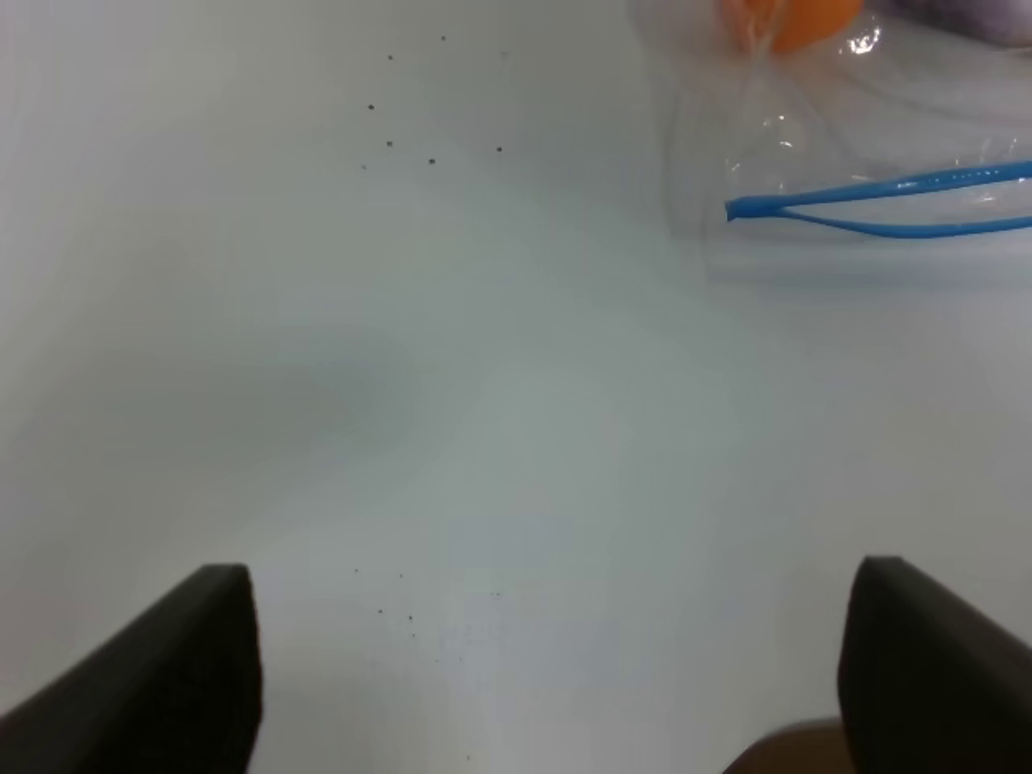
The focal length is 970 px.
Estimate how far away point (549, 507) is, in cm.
32.3
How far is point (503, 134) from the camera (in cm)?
35.3
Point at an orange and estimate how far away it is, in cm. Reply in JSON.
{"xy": [811, 24], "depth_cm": 35.2}
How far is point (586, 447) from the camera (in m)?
0.33
